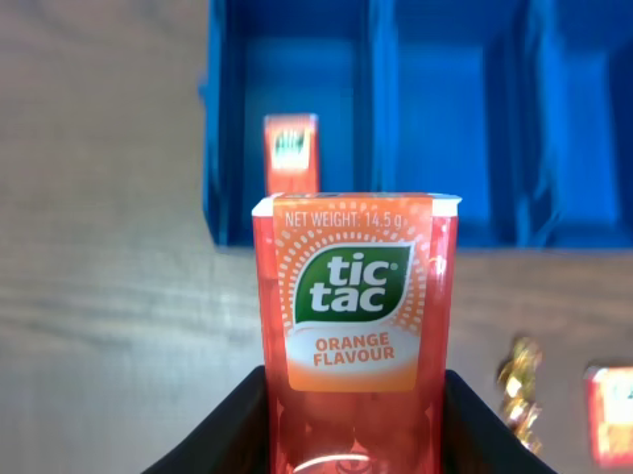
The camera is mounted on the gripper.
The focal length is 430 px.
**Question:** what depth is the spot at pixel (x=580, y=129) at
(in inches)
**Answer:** Somewhere near 12.5 inches.

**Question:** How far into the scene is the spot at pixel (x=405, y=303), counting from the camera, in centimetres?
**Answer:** 7.2 centimetres from the camera.

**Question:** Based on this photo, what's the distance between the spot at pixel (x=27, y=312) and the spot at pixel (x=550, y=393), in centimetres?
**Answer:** They're about 36.9 centimetres apart.

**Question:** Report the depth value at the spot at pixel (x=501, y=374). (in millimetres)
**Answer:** About 294 millimetres from the camera.

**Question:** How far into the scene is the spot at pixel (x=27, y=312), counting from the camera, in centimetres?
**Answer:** It's about 30.0 centimetres away.

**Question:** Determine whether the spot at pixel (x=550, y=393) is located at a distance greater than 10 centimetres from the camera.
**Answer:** yes

